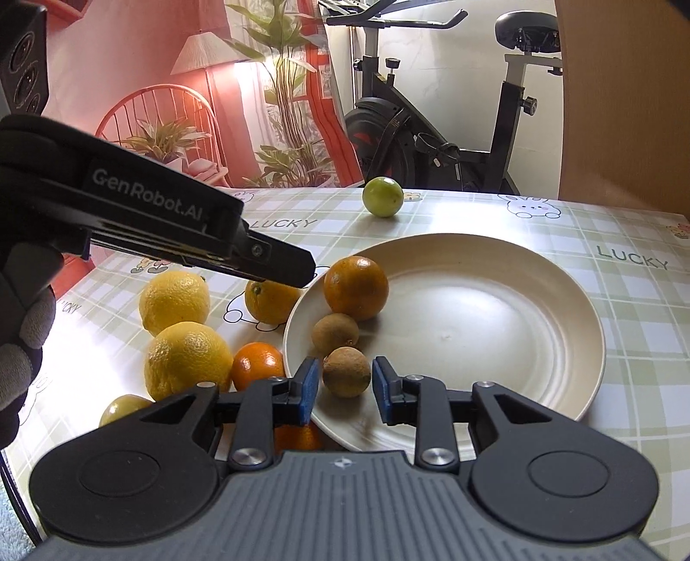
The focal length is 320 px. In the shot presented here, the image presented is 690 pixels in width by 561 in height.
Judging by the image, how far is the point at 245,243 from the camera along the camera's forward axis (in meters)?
0.112

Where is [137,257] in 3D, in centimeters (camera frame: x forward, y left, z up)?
(40.0, 30.0, 4.1)

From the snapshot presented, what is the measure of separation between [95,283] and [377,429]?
0.438 metres

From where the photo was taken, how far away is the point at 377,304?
20.5 centimetres

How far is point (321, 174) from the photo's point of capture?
3.762ft

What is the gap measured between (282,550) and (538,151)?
1289 mm

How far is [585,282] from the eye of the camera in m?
0.208

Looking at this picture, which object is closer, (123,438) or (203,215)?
(123,438)

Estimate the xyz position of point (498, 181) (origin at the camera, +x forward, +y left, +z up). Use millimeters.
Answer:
(863, -472, 316)

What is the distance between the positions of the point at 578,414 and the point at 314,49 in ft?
4.088

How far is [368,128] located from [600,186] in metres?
0.934

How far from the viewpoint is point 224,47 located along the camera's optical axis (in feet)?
2.434

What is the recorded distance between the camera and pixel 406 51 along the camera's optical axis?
3.590 feet

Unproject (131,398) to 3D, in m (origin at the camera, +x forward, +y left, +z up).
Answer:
(0.141, 0.117, -0.062)

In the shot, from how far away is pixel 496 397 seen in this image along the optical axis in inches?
3.10

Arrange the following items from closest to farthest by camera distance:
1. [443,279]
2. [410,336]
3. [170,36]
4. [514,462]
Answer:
[514,462] → [410,336] → [443,279] → [170,36]

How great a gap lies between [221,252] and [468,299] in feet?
0.590

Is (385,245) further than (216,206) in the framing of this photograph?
Yes

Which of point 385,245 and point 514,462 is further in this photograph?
point 385,245

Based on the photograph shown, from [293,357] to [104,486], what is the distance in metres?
0.142

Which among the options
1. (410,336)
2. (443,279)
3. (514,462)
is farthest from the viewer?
(443,279)

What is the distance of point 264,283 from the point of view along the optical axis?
0.704 feet

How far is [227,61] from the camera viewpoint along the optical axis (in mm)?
777
